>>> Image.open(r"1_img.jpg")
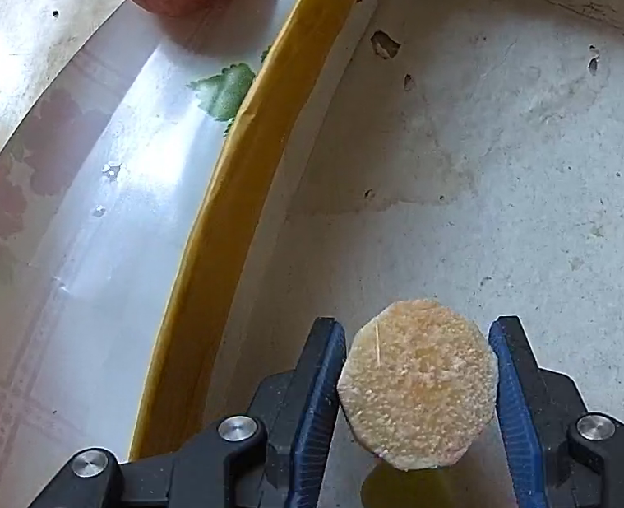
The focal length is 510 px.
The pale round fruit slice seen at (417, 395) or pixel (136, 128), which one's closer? the pale round fruit slice seen at (417, 395)
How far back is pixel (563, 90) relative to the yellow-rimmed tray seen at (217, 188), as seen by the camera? 5.4cm
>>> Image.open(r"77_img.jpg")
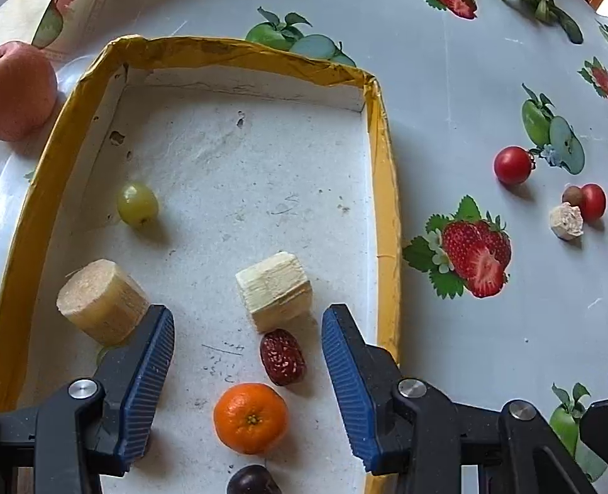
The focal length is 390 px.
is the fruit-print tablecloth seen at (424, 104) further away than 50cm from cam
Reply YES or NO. NO
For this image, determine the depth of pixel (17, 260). 15.3cm
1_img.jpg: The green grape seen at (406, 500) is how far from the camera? 11.8cm
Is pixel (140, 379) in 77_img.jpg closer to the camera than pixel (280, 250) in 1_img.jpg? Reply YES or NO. YES
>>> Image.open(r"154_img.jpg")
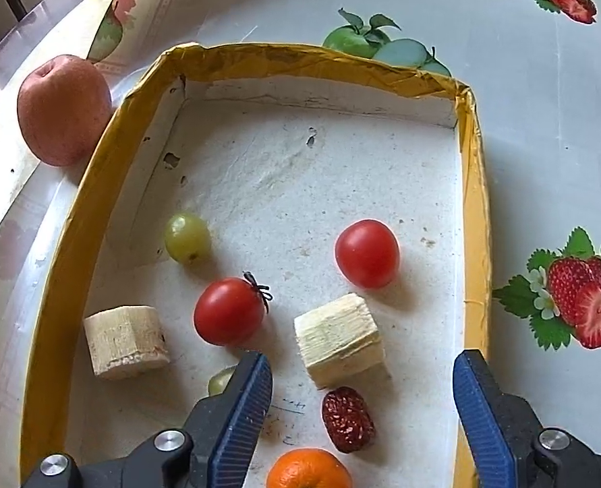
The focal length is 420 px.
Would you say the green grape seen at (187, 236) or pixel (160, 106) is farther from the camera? pixel (160, 106)
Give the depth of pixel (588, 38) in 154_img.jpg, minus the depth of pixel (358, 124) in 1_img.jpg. 8.6cm
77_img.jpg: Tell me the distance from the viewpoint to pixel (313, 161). 25.1cm
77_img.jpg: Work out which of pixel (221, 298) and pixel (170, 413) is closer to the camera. pixel (170, 413)
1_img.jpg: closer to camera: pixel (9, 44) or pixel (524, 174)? pixel (524, 174)
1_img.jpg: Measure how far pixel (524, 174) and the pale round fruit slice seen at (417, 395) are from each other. 9.6cm
